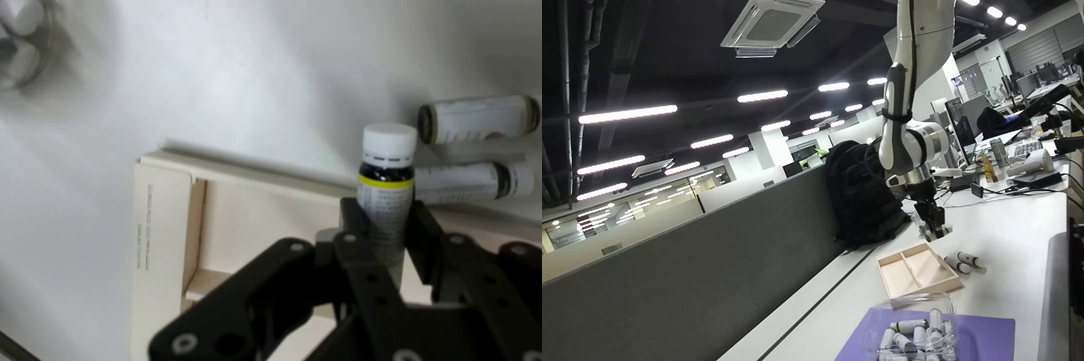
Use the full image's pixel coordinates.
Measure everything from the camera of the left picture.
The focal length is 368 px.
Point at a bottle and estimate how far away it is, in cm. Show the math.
Position in the image: (387, 155)
Endpoints: (358, 202), (410, 207)
Apparent size = √((410 - 358)² + (207 - 202)²) = 52 px
True size ≈ 2.2 cm
Distance = focal length × true size / apparent size = 368 × 2.2 / 52 = 15.6 cm
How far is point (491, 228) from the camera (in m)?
0.249
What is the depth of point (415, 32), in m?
0.215
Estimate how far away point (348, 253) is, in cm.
11.9
